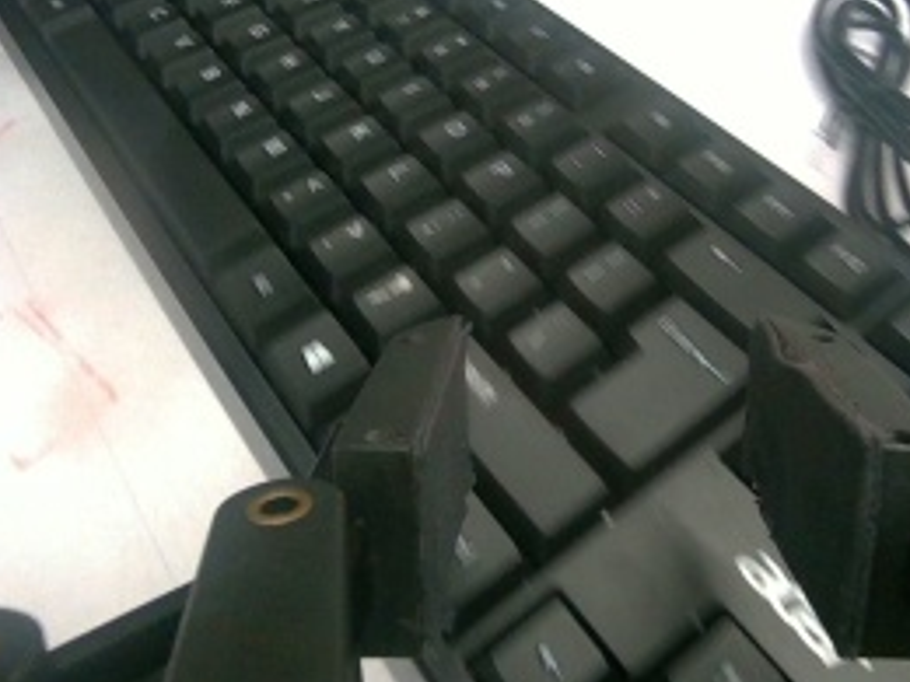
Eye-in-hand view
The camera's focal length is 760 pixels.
Let's figure out how wide the Enter key located at (649, 407) is.
Answer: around 2.0 cm
Say which is nearer to the lens: the Enter key located at (649, 407) or the keyboard located at (390, 159).
Answer: the Enter key
Of the Acer logo located at (761, 571) and the faint red square located at (33, 396), which lies nearer to the camera?
Answer: the Acer logo
Report the point-to-point distance between the Enter key located at (649, 407) and the faint red square located at (33, 396).
Answer: around 13.5 cm
